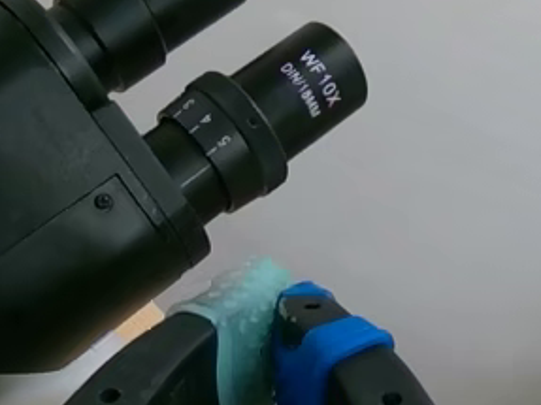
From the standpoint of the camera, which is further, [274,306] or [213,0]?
[213,0]

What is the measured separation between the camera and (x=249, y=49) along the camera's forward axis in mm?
1081

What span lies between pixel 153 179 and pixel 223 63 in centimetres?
94.0

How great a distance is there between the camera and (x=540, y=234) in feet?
3.831

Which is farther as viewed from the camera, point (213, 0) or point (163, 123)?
point (213, 0)

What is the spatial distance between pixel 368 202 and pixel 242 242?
0.226m

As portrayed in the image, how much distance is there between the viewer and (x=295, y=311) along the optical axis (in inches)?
4.50

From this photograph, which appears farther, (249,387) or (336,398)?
(249,387)

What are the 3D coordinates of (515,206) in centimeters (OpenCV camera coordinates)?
(38.8, 0.5, 114.8)

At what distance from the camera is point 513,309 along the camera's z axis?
1255mm

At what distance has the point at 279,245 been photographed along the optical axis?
125.0 cm

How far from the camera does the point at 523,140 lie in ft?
3.577

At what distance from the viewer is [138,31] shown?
0.706ft

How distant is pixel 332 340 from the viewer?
0.339ft

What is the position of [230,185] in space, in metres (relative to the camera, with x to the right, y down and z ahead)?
(-0.010, -0.004, 0.193)

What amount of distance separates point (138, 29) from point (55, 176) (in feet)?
0.202

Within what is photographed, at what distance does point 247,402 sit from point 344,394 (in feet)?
0.098

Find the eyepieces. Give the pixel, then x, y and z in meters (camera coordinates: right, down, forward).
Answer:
(278, 95), at (0.002, -0.027, 0.198)
